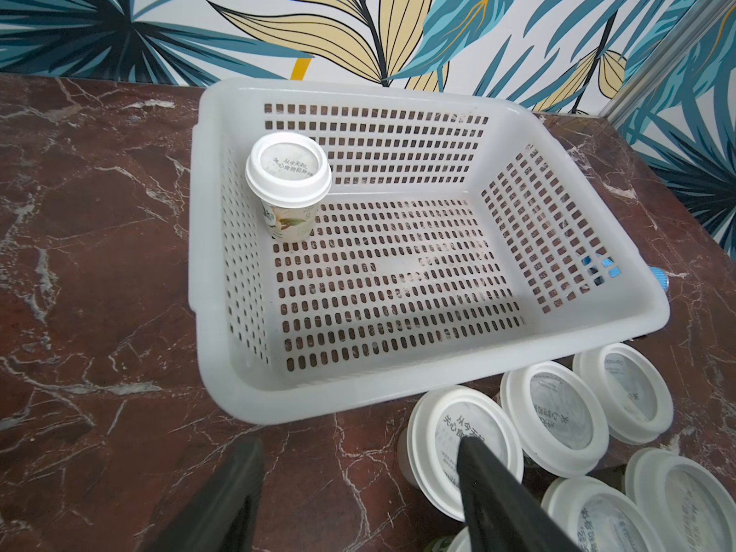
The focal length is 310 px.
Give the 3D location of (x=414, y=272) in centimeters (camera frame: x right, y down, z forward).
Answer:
(4.9, -0.4, 33.5)

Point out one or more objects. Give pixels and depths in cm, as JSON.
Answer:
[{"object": "basket", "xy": [388, 376], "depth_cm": 17.0}]

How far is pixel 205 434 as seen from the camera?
0.225m

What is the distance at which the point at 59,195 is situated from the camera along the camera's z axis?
286 mm

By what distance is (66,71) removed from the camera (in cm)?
38.1

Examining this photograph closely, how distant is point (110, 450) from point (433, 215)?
362 mm

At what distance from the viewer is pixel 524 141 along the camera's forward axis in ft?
1.168

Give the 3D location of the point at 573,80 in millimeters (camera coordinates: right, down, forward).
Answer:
(399, -357, 611)

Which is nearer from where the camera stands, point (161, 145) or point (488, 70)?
point (161, 145)

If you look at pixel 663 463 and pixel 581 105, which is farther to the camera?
pixel 581 105

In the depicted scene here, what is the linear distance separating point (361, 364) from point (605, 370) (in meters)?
0.186

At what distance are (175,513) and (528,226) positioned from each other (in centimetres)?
39.8

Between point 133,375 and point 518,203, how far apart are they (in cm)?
41.0

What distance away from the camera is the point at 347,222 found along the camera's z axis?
34.4cm

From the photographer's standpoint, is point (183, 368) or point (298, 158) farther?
point (298, 158)

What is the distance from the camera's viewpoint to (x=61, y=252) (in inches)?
10.27

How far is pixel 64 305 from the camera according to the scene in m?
0.242

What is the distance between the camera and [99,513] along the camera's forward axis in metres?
0.190
